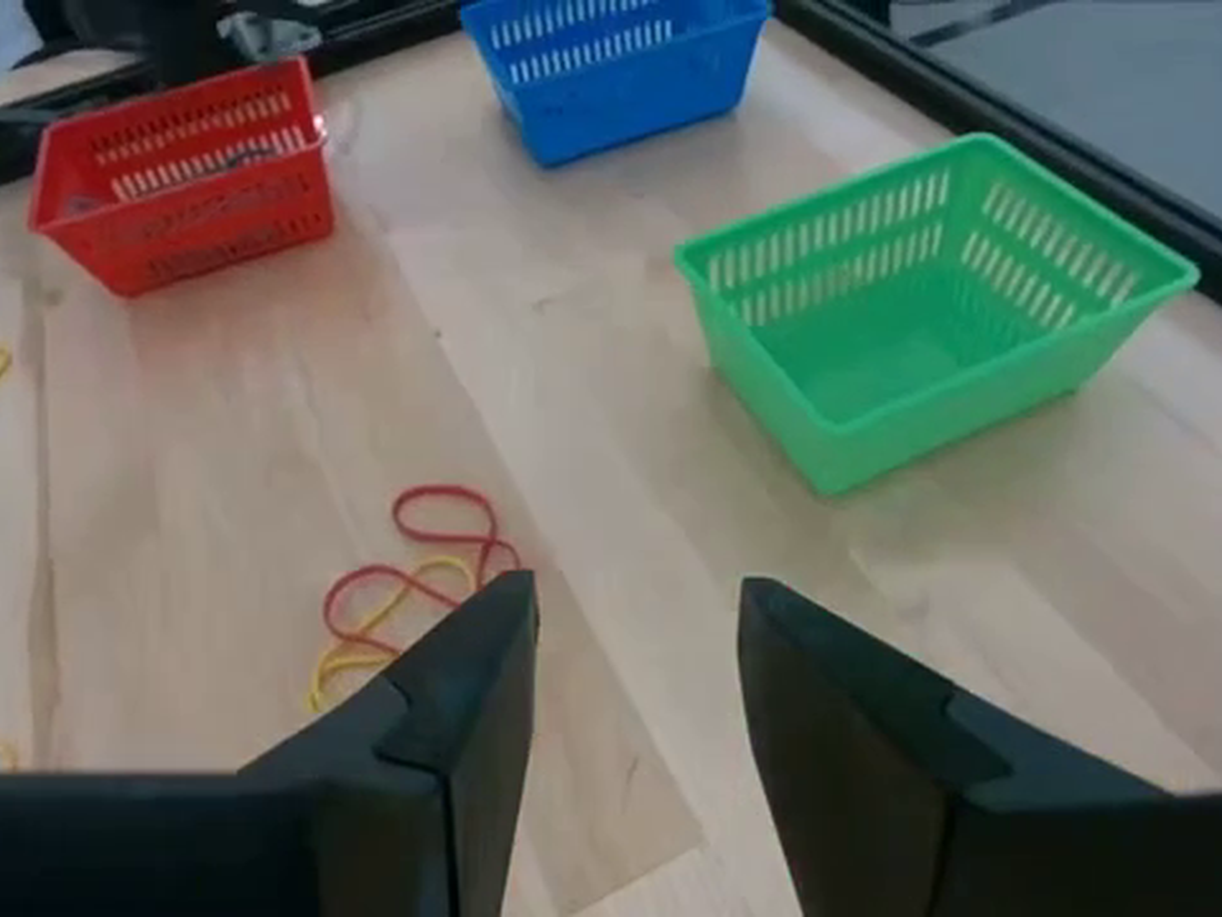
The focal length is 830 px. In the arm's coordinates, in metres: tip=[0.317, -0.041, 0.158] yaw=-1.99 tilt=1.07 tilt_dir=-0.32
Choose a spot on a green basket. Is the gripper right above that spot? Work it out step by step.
Green basket: pixel (927, 296)
Spot straight below the gripper: (711, 896)
Offset right in the picture: about 0.124 m
Offset up in the picture: about 0.239 m
Picture right, in the arm's axes = (cos(yaw), sin(yaw)) = (cos(-1.99), sin(-1.99)) = (-0.407, -0.913)
Picture up, in the arm's axes = (-sin(yaw), cos(yaw)) = (0.913, -0.407)
Move = offset right * picture right + offset up * picture up = 0.124 * (-0.407, -0.913) + 0.239 * (0.913, -0.407) = (0.168, -0.210) m
Goal = tip + move = (0.317, -0.041) + (0.168, -0.210) = (0.485, -0.251) m
Distance to move = sqrt(0.168^2 + (-0.210)^2) = 0.269 m
Lined up (within 0.02 m)? 0.269 >= 0.02, so no
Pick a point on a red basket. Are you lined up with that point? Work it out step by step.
Red basket: pixel (182, 189)
Spot straight below the gripper: (711, 896)
Offset right in the picture: about -0.219 m
Offset up in the picture: about 0.307 m
Picture right, in the arm's axes = (cos(yaw), sin(yaw)) = (cos(-1.99), sin(-1.99)) = (-0.407, -0.913)
Picture up, in the arm's axes = (-sin(yaw), cos(yaw)) = (0.913, -0.407)
Move = offset right * picture right + offset up * picture up = -0.219 * (-0.407, -0.913) + 0.307 * (0.913, -0.407) = (0.369, 0.075) m
Goal = tip + move = (0.317, -0.041) + (0.369, 0.075) = (0.686, 0.034) m
Distance to move = sqrt(0.369^2 + 0.075^2) = 0.377 m
Lined up (within 0.02 m)? 0.377 >= 0.02, so no
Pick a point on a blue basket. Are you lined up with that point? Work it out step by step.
Blue basket: pixel (617, 72)
Spot straight below the gripper: (711, 896)
Offset right in the picture: about -0.002 m
Offset up in the picture: about 0.380 m
Picture right, in the arm's axes = (cos(yaw), sin(yaw)) = (cos(-1.99), sin(-1.99)) = (-0.407, -0.913)
Picture up, in the arm's axes = (-sin(yaw), cos(yaw)) = (0.913, -0.407)
Move = offset right * picture right + offset up * picture up = -0.002 * (-0.407, -0.913) + 0.380 * (0.913, -0.407) = (0.348, -0.153) m
Goal = tip + move = (0.317, -0.041) + (0.348, -0.153) = (0.665, -0.194) m
Distance to move = sqrt(0.348^2 + (-0.153)^2) = 0.380 m
Lined up (within 0.02 m)? 0.380 >= 0.02, so no
